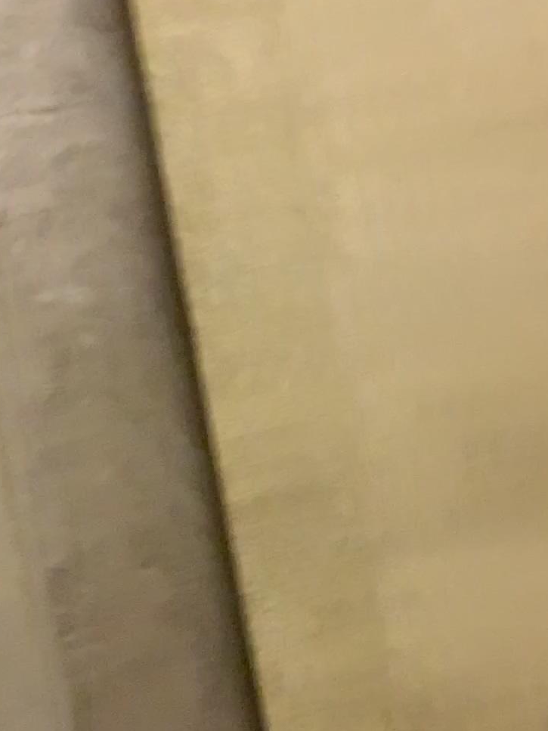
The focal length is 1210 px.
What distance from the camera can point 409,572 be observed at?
2.16 m

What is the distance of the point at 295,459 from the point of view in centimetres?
211

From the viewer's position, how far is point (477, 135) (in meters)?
2.11

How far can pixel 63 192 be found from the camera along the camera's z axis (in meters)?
2.28

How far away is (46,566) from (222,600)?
0.36 metres

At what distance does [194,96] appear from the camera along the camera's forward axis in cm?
205

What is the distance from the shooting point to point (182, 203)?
2.06m

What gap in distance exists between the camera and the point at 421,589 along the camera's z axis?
216cm

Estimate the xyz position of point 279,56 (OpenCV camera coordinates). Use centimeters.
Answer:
(1, -52, 206)

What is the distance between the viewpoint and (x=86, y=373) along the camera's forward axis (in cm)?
231

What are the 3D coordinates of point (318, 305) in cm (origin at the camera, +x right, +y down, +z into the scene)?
(8, -10, 210)

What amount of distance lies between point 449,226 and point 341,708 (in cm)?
88

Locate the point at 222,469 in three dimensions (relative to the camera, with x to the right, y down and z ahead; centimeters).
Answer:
(-9, 18, 210)

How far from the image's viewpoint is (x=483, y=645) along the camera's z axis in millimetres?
2182
